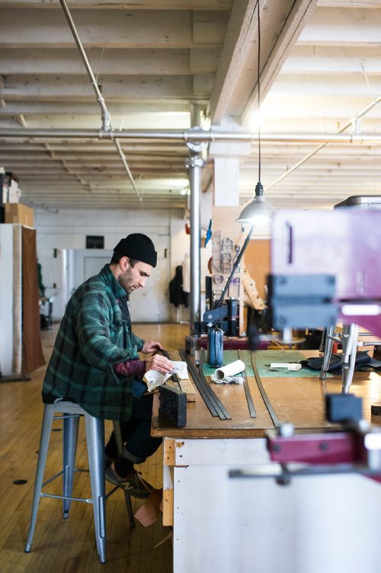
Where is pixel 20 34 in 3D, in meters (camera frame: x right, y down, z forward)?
(-1.24, -1.84, 3.70)

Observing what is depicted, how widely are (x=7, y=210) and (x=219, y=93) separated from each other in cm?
333

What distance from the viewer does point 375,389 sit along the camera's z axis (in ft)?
8.00

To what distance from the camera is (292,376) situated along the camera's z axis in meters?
2.71

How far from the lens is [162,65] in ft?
14.2

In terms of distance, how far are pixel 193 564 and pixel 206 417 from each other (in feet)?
1.69

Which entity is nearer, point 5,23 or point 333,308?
point 333,308

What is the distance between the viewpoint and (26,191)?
10484 mm

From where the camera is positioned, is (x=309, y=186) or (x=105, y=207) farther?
(x=105, y=207)

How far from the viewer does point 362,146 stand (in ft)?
22.6

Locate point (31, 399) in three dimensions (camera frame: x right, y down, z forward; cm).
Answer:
(-170, 121, 541)

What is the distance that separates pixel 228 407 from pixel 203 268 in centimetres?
796

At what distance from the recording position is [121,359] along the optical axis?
209 cm

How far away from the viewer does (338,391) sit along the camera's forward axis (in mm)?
2371

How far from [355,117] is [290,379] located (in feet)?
12.0

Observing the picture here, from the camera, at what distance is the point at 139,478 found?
263cm

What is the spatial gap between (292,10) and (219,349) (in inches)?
79.1

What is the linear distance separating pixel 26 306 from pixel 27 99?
8.40 feet

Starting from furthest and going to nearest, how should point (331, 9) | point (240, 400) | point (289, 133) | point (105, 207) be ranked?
point (105, 207), point (289, 133), point (331, 9), point (240, 400)

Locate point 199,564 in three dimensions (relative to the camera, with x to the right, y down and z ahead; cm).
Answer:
(3, 100, 183)

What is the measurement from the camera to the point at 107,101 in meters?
5.26

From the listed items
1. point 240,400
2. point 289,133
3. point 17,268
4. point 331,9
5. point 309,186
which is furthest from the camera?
point 309,186
